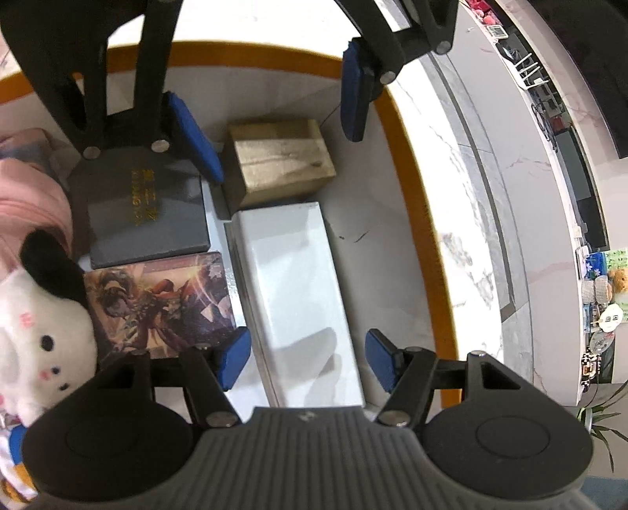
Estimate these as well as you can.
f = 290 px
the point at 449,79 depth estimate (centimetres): 124.7
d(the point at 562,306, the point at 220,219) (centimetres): 158.4
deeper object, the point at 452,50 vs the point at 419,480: point at 452,50
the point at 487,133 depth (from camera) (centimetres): 127.5
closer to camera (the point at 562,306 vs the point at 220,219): point at 220,219
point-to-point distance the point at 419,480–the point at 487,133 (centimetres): 172.2
